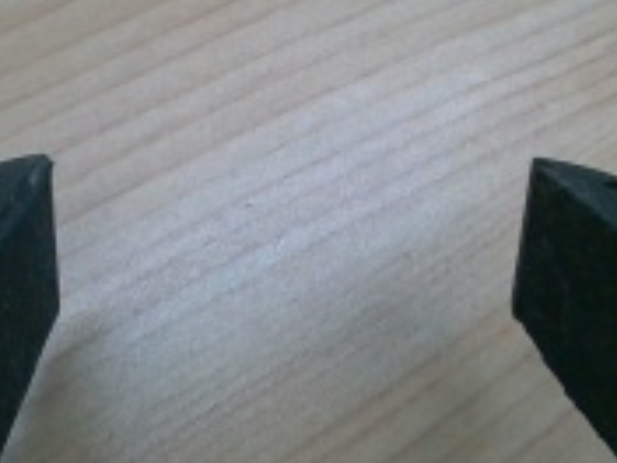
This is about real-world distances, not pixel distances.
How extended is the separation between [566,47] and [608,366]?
0.091 meters

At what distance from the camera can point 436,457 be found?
0.114m

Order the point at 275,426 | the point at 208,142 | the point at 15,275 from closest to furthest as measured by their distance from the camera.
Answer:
the point at 15,275, the point at 275,426, the point at 208,142

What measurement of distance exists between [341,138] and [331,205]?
1.4cm

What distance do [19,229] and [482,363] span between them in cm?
7.4

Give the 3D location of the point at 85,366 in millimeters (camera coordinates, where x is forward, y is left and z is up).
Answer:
(111, 33, -20)

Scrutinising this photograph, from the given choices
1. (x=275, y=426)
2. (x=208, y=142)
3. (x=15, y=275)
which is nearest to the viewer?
(x=15, y=275)

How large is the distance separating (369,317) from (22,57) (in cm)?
7.9

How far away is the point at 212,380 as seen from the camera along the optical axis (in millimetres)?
114

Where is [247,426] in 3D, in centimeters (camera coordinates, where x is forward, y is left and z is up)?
(11.1, 0.9, -2.8)

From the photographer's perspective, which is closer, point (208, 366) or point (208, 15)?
point (208, 366)

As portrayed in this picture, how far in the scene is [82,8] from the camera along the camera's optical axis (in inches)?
5.66

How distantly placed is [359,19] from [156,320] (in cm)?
7.5

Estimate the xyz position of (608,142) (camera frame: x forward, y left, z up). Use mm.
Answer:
(148, -55, 17)

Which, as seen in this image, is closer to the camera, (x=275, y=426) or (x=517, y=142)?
(x=275, y=426)

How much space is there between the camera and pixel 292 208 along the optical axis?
0.130 meters

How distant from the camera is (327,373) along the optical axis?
0.117 m

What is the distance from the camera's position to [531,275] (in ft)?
0.326

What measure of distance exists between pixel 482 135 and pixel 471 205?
0.016 meters

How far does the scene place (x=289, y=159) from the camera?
13.4cm

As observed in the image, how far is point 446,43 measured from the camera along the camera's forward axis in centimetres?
15.4

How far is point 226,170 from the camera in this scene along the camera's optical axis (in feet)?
0.431

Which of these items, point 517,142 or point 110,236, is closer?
point 110,236
